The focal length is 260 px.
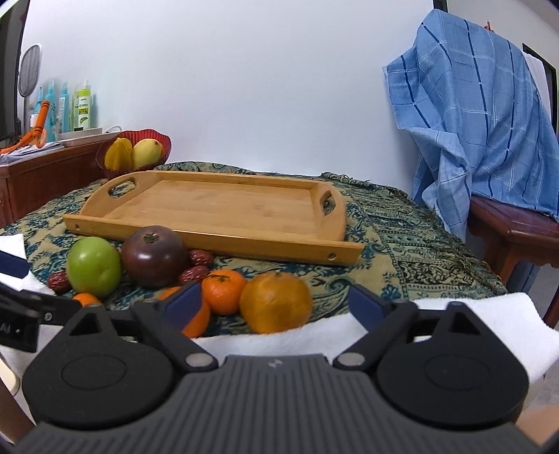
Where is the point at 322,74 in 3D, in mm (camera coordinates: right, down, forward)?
(141, -453, 696)

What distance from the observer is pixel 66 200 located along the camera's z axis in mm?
419

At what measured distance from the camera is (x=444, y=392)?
0.127ft

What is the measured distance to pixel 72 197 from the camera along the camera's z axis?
1.459ft

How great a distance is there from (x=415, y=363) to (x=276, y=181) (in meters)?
0.449

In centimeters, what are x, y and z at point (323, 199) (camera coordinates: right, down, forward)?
(7.4, -3.7, 40.9)

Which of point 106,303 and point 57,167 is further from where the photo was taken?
point 57,167

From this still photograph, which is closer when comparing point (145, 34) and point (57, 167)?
point (57, 167)

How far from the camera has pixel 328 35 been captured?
0.645m

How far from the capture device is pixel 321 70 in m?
0.691

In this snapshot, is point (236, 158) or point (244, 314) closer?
point (244, 314)

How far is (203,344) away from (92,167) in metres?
0.695

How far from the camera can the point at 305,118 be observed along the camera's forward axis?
752 mm

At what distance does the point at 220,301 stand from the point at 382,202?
43.4 centimetres

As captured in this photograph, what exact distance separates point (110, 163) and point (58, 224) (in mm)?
294

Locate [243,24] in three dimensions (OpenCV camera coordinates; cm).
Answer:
(-10.7, -63.1, 65.0)

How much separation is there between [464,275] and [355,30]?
763mm

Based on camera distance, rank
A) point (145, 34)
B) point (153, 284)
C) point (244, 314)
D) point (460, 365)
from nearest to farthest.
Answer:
point (460, 365)
point (244, 314)
point (153, 284)
point (145, 34)

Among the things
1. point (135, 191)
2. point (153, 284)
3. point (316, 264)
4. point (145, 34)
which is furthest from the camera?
point (145, 34)

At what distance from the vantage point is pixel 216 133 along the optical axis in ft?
2.584

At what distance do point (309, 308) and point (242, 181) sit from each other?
353 millimetres

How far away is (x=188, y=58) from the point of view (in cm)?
69.9

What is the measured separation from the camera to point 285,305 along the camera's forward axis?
16.8 cm
